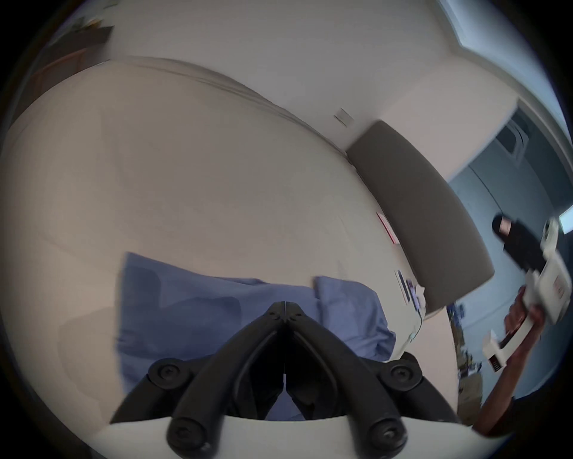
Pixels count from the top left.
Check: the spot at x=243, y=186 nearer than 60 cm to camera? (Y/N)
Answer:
Y
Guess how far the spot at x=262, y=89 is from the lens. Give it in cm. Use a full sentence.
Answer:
The spot at x=262, y=89 appears at a camera distance of 90.3 cm.
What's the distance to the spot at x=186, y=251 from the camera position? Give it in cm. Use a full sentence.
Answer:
Measured from the camera, the spot at x=186, y=251 is 17.8 cm away.
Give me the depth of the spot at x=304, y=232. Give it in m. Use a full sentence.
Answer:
Along the camera's viewing axis, the spot at x=304, y=232 is 0.348 m out.
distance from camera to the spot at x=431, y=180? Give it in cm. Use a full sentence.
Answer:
The distance from the camera to the spot at x=431, y=180 is 81.3 cm.
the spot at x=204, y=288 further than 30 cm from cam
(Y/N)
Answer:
N
